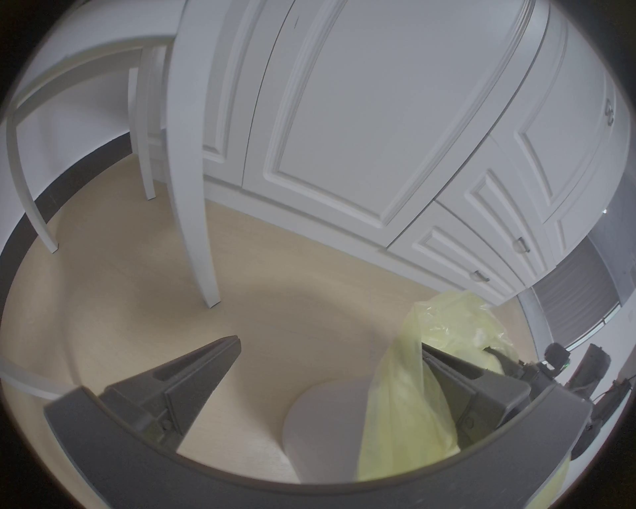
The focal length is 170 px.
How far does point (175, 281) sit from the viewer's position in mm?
271

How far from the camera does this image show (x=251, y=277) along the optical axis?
13.66 inches

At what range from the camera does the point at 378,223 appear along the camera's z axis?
15.78 inches

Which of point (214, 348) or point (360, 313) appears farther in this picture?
point (360, 313)

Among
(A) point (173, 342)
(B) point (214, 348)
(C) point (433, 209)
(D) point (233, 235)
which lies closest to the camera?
(B) point (214, 348)

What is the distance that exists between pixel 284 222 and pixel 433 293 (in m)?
0.582

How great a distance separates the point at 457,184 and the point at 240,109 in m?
0.457

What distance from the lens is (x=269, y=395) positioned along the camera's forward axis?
0.738ft

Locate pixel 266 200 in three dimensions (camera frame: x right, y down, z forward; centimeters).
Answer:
(-12.6, -13.5, 40.2)

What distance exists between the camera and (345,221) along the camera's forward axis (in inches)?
16.13

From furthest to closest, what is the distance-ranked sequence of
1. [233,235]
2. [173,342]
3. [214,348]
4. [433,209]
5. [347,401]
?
1. [233,235]
2. [433,209]
3. [347,401]
4. [173,342]
5. [214,348]

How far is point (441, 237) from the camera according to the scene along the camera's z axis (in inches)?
15.37

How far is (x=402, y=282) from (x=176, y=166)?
1.968ft

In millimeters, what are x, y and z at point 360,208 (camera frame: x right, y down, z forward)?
(99, -107, 378)

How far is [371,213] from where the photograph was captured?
0.383 m

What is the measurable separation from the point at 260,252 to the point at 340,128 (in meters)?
0.310

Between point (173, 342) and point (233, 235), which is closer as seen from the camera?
point (173, 342)

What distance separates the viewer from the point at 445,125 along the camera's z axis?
21.1cm

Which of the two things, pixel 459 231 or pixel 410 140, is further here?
pixel 459 231

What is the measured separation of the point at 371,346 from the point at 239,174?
1.612ft

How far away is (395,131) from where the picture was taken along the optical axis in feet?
0.801

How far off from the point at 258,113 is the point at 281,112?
44mm

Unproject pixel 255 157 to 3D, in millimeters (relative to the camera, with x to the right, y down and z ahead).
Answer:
(-128, -203, 315)
